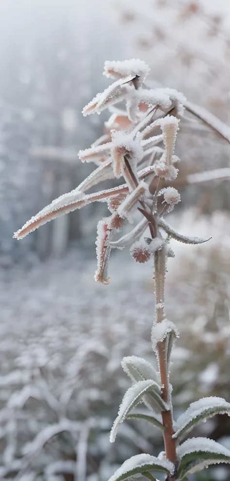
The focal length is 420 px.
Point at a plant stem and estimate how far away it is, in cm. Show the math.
Location: (161, 353)
Edge pixels: (157, 250), (171, 478)
Span in pixels = sqrt((171 - 157)**2 + (478 - 250)**2) = 228 px
Physical span ~ 10.3 cm
Distance from the camera = focal length * physical span / span in pixels = 420 * 10.3 / 228 = 19.0 cm
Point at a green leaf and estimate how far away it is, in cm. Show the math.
Location: (136, 400)
Edge pixels: (109, 437), (156, 383)
Span in pixels = sqrt((156 - 109)**2 + (437 - 383)**2) = 72 px
Physical span ~ 3.0 cm
Distance from the camera = focal length * physical span / span in pixels = 420 * 3.0 / 72 = 17.5 cm
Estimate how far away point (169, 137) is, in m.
0.18
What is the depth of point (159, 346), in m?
0.19
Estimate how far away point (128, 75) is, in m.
0.18
